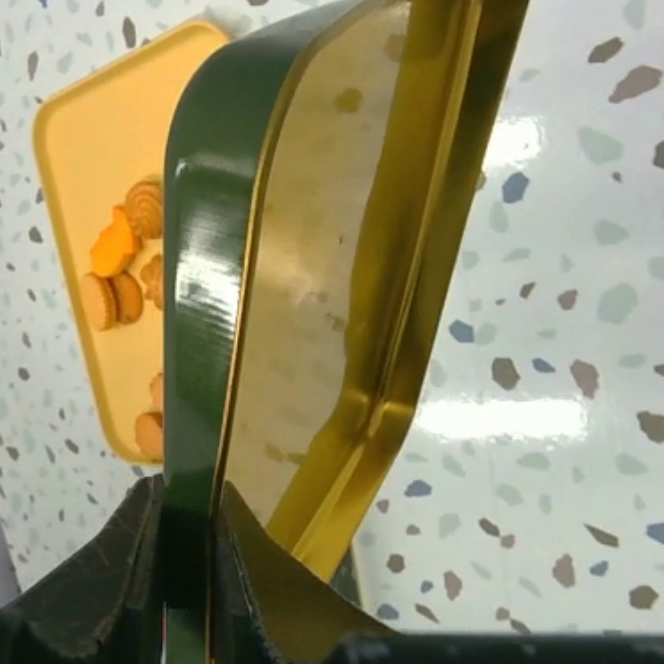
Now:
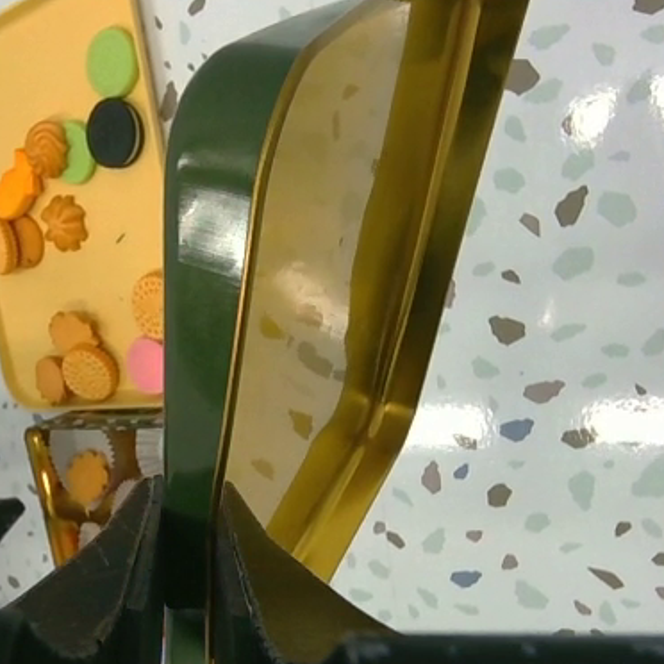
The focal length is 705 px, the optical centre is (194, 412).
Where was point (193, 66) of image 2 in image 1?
hidden
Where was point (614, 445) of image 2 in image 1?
out of view
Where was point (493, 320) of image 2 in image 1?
[642, 415]
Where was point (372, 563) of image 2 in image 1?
hidden
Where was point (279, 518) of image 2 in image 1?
moved
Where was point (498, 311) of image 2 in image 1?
[649, 407]
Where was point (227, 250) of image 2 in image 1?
moved
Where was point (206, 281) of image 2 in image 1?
moved
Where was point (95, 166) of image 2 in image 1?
hidden
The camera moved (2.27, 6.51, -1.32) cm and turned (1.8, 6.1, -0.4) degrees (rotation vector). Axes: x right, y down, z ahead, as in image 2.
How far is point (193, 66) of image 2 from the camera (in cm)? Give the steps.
Same point in image 1: hidden, so can't triangulate
Depth ≈ 45.0 cm
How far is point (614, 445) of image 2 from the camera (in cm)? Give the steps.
Same point in image 1: out of view, so can't triangulate
Depth ≈ 36.4 cm
